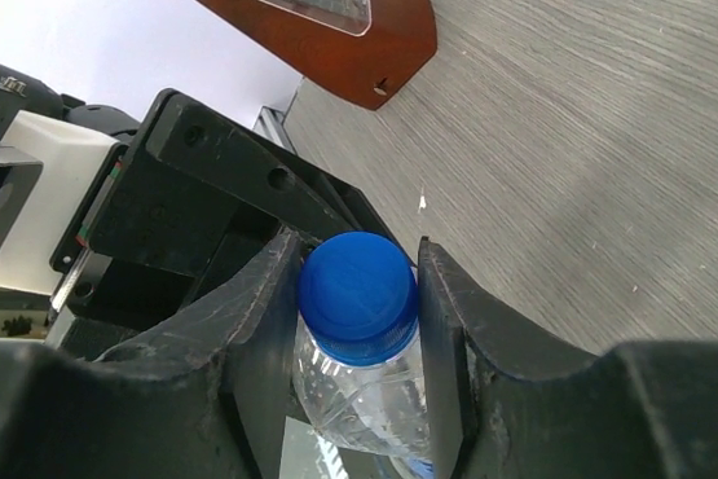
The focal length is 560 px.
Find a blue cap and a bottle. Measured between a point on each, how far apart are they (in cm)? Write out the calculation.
Blue cap: at (356, 281), depth ≈ 12.8 cm
Bottle: at (356, 351), depth ≈ 12.5 cm
Difference across the image ≈ 1.5 cm
Depth difference = 12.8 - 12.5 = 0.3 cm
Distance = sqrt(difference across the image^2 + depth difference^2) = sqrt(1.5^2 + 0.3^2) = 1.5 cm
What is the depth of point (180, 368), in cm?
6.1
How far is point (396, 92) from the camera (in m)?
0.53
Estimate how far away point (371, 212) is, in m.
0.25
